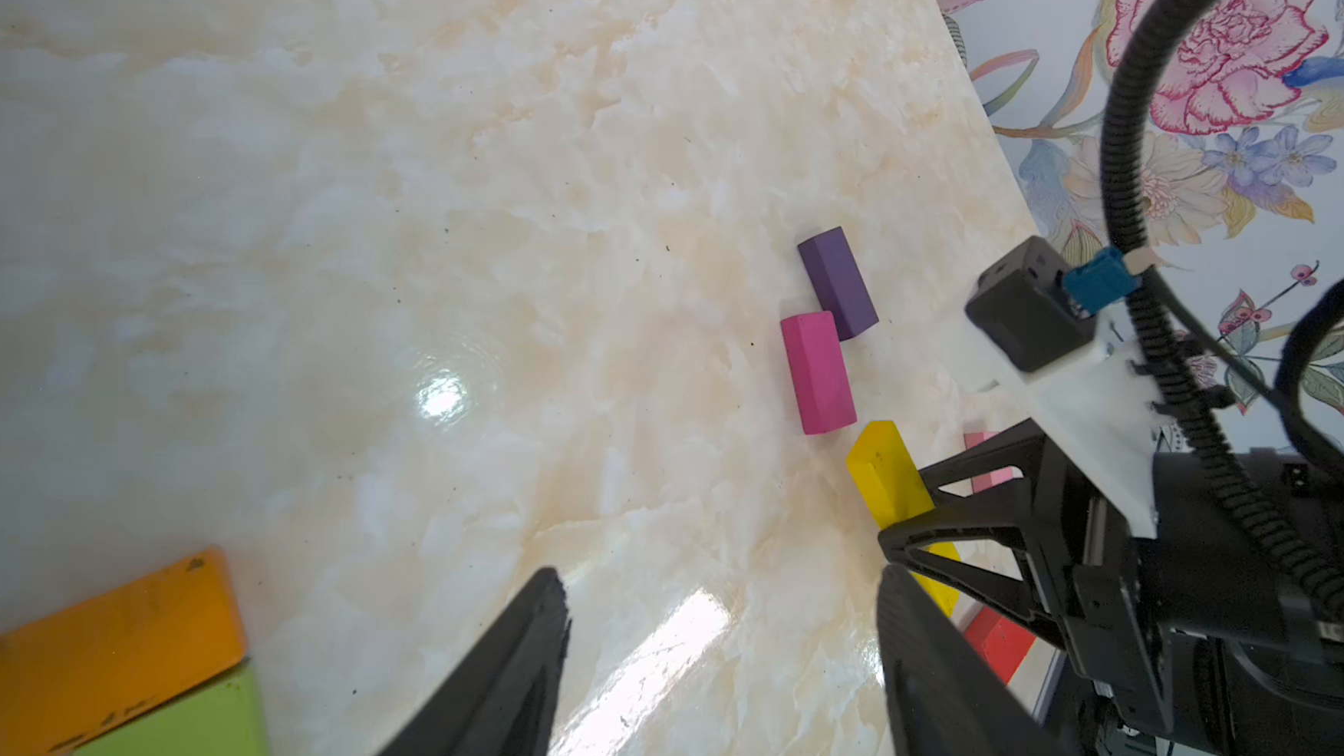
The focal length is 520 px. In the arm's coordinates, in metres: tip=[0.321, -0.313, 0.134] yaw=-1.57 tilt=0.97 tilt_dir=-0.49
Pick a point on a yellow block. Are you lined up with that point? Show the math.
Yellow block: at (882, 468)
Where the gripper would land if it went straight down: (535, 552)
Error right in the picture ≈ 0.136 m
Error up in the picture ≈ 0.030 m
Picture right, in the arm's axes = (cos(yaw), sin(yaw)) = (cos(-1.57), sin(-1.57)) = (0.001, -1.000)
Picture up, in the arm's axes = (-sin(yaw), cos(yaw)) = (1.000, 0.001)
Move = error right * picture right + error up * picture up = 0.136 * (0.001, -1.000) + 0.030 * (1.000, 0.001) = (0.030, -0.136) m
Goal = tip + move = (0.321, -0.313) + (0.030, -0.136) = (0.351, -0.449) m
Length of the move = sqrt(0.030^2 + (-0.136)^2) = 0.139 m
Lined up (within 0.02 m)? 0.139 >= 0.02, so no
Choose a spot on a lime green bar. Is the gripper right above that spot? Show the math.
Lime green bar: at (202, 734)
Where the gripper would land if it went straight down: (535, 552)
Error right in the picture ≈ -0.079 m
Error up in the picture ≈ -0.034 m
Picture right, in the arm's axes = (cos(yaw), sin(yaw)) = (cos(-1.57), sin(-1.57)) = (0.001, -1.000)
Picture up, in the arm's axes = (-sin(yaw), cos(yaw)) = (1.000, 0.001)
Move = error right * picture right + error up * picture up = -0.079 * (0.001, -1.000) + (-0.034) * (1.000, 0.001) = (-0.034, 0.079) m
Goal = tip + move = (0.321, -0.313) + (-0.034, 0.079) = (0.287, -0.234) m
Length of the move = sqrt((-0.034)^2 + 0.079^2) = 0.086 m
Lined up (within 0.02 m)? 0.086 >= 0.02, so no
